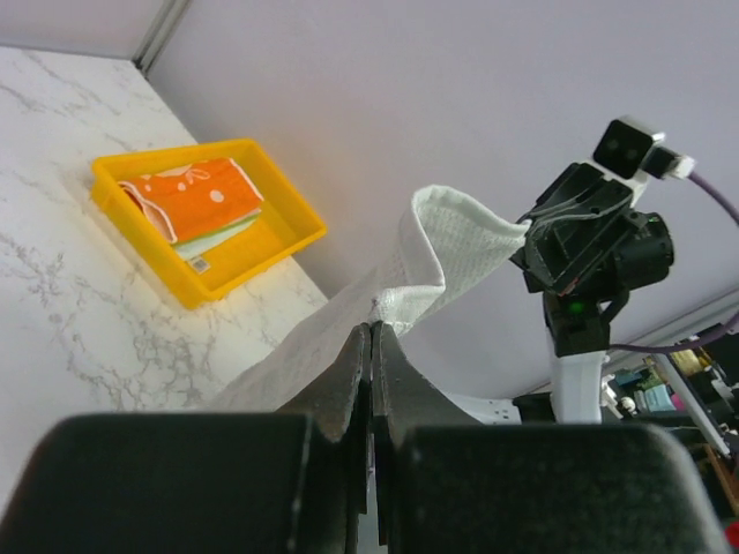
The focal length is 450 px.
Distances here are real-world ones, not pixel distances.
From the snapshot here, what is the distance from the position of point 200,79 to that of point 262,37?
0.543 ft

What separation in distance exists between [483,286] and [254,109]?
0.570m

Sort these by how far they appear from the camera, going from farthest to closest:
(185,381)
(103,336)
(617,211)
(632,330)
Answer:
(632,330), (185,381), (103,336), (617,211)

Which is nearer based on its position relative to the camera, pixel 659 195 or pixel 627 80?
pixel 627 80

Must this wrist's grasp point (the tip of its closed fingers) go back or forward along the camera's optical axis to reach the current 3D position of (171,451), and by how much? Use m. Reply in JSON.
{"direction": "back", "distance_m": 0.117}

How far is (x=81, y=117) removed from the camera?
27.68 inches

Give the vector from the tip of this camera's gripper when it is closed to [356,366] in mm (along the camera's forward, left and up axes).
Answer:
(-46, 3, -2)

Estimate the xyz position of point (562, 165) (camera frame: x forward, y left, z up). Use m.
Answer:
(0.756, -0.314, 0.190)

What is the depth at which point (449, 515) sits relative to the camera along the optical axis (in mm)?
30

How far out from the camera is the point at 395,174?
2.795 feet

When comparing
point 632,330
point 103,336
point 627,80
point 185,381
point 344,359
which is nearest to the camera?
point 344,359

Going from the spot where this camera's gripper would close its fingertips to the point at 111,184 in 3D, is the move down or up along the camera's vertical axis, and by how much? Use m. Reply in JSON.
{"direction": "up", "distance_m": 0.144}

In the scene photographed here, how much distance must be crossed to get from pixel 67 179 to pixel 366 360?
2.243 ft

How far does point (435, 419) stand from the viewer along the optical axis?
0.244 feet

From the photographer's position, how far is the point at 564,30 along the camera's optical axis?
27.17 inches

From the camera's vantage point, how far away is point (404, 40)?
30.19 inches

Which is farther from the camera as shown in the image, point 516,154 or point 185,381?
point 516,154

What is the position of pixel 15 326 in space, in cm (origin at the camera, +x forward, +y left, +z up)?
(47.6, 38.4, -5.1)

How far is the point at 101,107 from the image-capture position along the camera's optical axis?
2.439 ft

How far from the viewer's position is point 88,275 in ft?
1.855

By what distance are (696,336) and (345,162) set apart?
706 mm

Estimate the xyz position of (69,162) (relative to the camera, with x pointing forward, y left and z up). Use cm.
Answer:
(64.1, 43.8, 16.7)

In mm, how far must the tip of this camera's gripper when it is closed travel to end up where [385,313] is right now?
11

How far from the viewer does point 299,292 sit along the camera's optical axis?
2.777 ft

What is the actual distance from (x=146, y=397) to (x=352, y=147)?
1.833ft

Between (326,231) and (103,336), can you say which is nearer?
(103,336)

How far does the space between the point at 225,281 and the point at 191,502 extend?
73.0 centimetres
